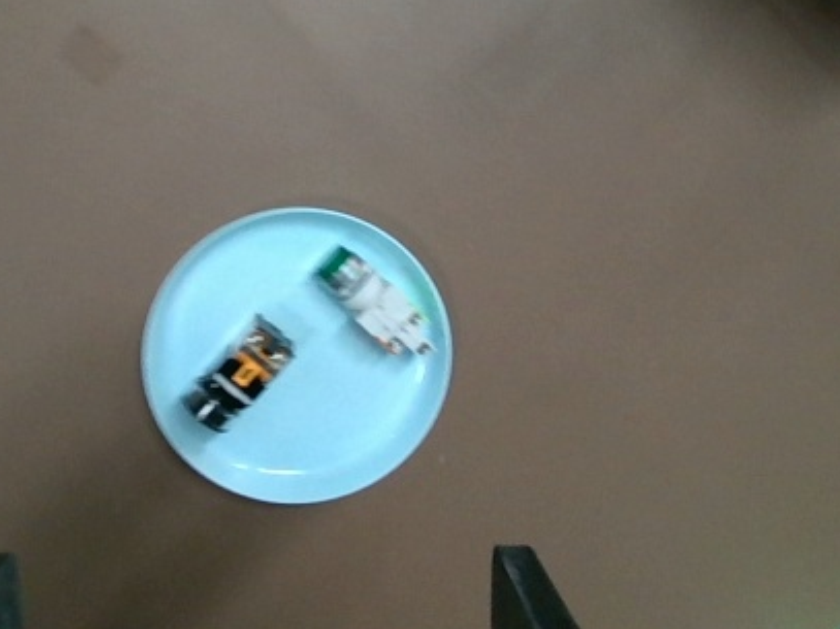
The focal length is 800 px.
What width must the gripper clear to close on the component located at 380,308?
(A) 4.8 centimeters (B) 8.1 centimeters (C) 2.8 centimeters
C
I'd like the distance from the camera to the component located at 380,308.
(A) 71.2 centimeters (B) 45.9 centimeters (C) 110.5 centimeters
B
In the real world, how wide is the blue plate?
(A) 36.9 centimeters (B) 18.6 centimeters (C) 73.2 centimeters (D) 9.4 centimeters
B
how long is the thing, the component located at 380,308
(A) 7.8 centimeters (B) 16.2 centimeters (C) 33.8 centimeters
A
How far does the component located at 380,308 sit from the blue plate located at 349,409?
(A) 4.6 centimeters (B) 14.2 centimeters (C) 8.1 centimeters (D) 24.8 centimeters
C
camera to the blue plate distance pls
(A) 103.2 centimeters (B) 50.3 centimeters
B
